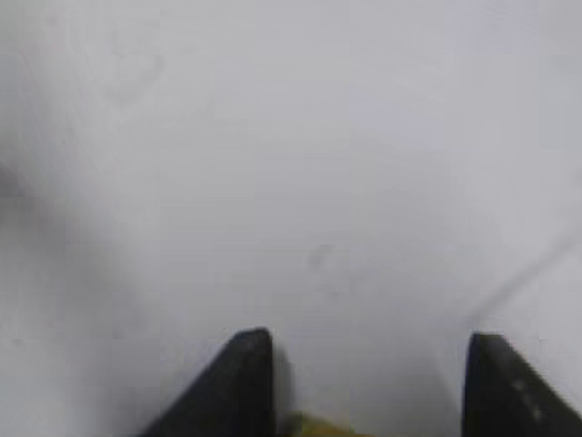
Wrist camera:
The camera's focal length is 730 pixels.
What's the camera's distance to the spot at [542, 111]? 0.133 m
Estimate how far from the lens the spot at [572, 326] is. 0.124 m
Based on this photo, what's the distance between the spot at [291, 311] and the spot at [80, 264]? 0.034 m
